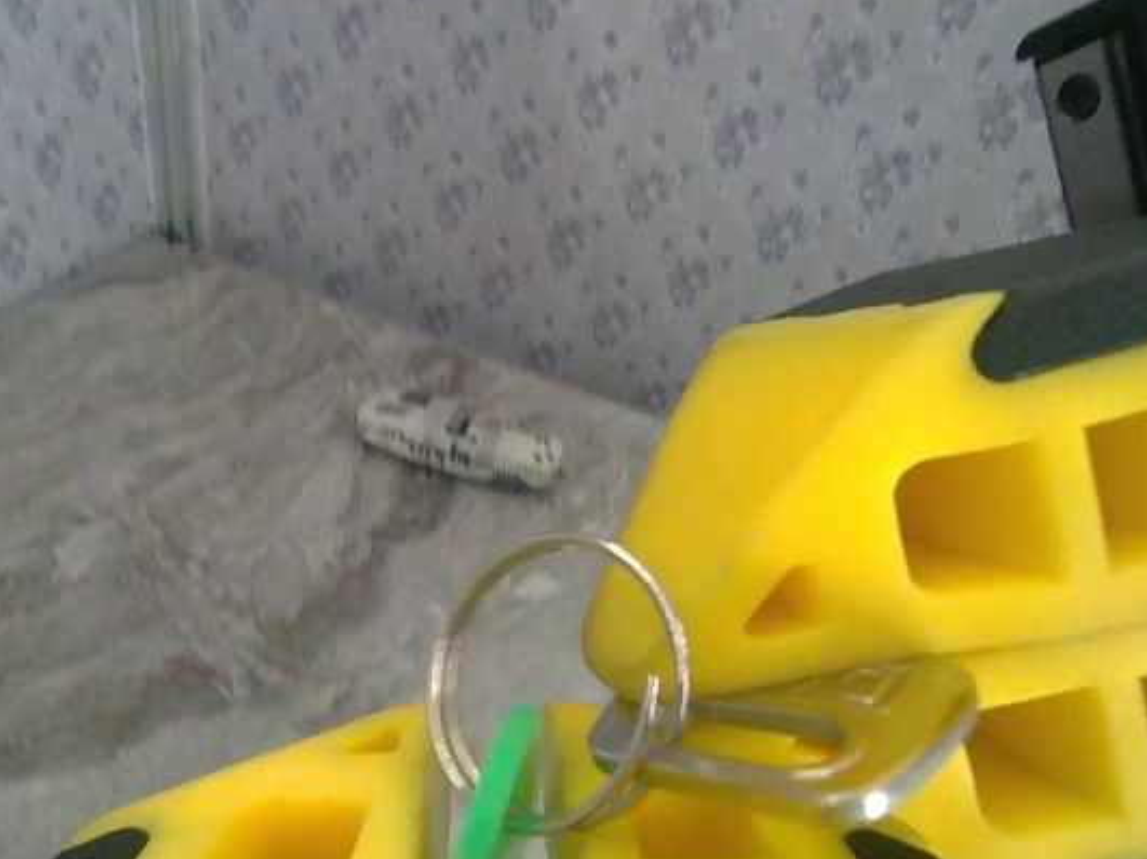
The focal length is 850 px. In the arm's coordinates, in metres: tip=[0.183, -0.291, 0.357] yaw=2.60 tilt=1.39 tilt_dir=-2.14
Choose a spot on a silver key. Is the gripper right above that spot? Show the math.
Silver key: pixel (802, 743)
Where the gripper would land: below the picture
Error right in the picture ≈ 0.019 m
Error up in the picture ≈ -0.018 m (as if seen from straight overhead; perspective puts the point's pixel above the landing spot)
Picture right, in the arm's axes = (cos(yaw), sin(yaw)) = (cos(2.60), sin(2.60)) = (-0.857, 0.516)
Picture up, in the arm's axes = (-sin(yaw), cos(yaw)) = (-0.516, -0.857)
Move = error right * picture right + error up * picture up = 0.019 * (-0.857, 0.516) + (-0.018) * (-0.516, -0.857) = (-0.007, 0.025) m
Target = tip + move = (0.183, -0.291) + (-0.007, 0.025) = (0.176, -0.266) m
Distance to move = sqrt((-0.007)^2 + 0.025^2) = 0.026 m
Lined up (within 0.02 m)? 0.026 >= 0.02, so no
